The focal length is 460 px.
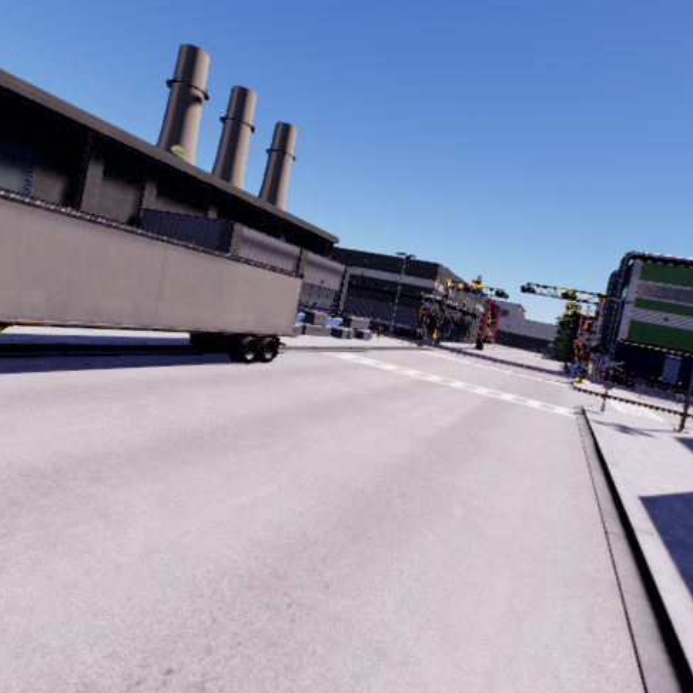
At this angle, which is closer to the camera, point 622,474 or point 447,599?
point 447,599

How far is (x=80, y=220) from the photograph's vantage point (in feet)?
37.7

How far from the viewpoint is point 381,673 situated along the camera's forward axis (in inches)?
165

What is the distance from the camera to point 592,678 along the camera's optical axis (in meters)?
4.52

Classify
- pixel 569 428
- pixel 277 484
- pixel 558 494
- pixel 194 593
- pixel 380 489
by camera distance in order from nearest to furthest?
pixel 194 593, pixel 277 484, pixel 380 489, pixel 558 494, pixel 569 428

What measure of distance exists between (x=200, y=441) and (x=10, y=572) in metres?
4.44

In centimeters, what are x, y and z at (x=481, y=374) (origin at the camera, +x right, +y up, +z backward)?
(1041, -207, -3428)

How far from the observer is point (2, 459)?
23.1ft

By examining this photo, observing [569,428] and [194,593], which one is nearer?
[194,593]

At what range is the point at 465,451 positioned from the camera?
11948mm

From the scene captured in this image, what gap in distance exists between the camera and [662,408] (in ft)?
110

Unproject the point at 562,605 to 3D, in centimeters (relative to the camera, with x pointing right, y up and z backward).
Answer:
(274, -325, -569)

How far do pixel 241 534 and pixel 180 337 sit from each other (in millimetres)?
16001

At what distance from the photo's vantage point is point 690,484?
466 inches

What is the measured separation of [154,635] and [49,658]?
2.45ft

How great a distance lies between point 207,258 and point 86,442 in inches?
334

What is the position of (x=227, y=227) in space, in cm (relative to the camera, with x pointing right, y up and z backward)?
(-727, 746, -2879)

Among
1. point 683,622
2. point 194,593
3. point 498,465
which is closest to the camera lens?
point 194,593

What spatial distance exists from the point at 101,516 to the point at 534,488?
27.1 ft

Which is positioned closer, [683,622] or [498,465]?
[683,622]

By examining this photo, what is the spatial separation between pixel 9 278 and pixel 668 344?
58.9m

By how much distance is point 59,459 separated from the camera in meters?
7.36

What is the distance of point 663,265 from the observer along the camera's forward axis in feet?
162
